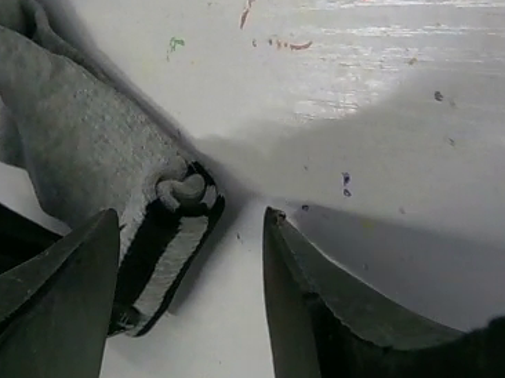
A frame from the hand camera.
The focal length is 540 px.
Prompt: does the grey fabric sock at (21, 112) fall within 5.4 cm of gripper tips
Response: no

